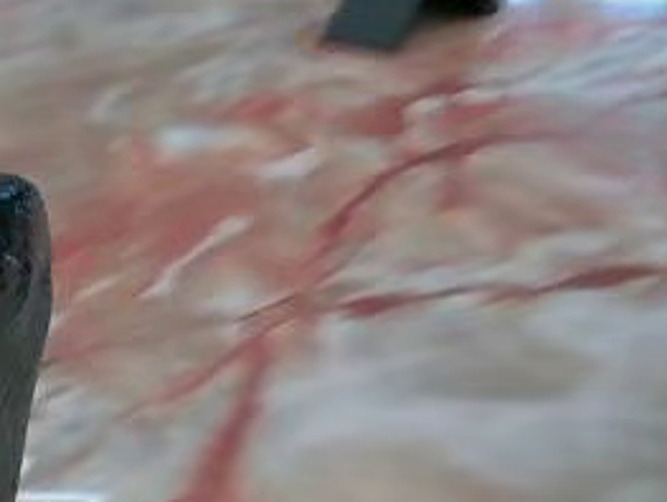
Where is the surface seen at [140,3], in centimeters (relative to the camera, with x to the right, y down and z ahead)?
(-15.8, -20.0, 84.4)

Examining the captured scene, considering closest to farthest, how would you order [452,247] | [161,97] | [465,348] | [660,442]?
1. [660,442]
2. [465,348]
3. [452,247]
4. [161,97]

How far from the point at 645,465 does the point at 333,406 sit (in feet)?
0.317

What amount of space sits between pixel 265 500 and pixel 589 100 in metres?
0.337

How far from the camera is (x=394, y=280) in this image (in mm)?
403

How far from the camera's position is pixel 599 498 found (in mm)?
287

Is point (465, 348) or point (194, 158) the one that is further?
point (194, 158)

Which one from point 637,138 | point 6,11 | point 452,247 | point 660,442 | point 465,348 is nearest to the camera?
point 660,442

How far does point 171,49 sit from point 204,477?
18.28 inches

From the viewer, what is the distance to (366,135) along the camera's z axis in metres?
0.536

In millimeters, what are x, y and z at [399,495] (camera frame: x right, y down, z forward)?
(18, 70, 293)

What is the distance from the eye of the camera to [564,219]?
437 mm

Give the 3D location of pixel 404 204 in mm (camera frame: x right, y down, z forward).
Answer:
(30, -20, 462)

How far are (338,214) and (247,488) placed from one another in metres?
0.180

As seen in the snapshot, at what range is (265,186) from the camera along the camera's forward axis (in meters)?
0.492

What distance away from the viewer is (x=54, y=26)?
2.677 feet

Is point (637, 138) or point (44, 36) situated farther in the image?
point (44, 36)

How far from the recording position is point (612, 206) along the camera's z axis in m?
0.442

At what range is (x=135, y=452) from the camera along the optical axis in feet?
1.047

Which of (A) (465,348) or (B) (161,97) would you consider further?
(B) (161,97)

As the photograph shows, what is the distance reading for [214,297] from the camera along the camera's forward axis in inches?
15.82

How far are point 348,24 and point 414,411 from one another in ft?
1.324

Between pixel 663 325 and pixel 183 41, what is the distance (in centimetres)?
46.0
